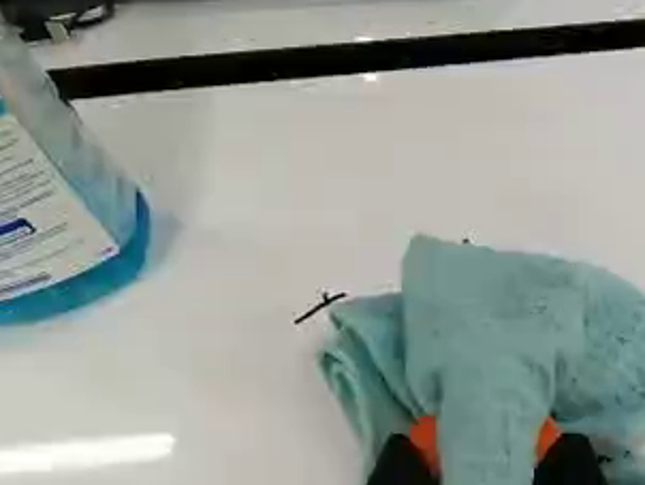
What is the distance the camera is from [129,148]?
14.21 inches

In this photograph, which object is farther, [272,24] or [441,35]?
[272,24]

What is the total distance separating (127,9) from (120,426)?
0.328m

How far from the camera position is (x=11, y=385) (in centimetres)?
26.4

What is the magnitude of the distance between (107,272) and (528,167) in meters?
0.222

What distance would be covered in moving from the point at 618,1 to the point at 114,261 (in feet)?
1.235

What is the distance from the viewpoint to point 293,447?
215 millimetres

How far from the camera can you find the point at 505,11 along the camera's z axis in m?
0.382

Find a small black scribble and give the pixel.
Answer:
(321, 304)

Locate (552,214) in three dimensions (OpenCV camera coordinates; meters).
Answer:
(0.122, -0.018, 0.263)

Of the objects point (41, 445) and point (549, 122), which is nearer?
point (41, 445)

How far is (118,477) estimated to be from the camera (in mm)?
224

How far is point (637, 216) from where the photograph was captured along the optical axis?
24.9 cm

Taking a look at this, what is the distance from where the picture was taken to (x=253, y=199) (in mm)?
314

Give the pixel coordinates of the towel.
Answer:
[515, 327]

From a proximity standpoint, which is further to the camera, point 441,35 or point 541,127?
point 441,35

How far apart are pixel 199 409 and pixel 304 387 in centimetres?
4.4

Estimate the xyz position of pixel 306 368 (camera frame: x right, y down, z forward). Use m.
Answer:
(-0.007, 0.057, 0.237)

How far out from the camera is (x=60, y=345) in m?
0.274
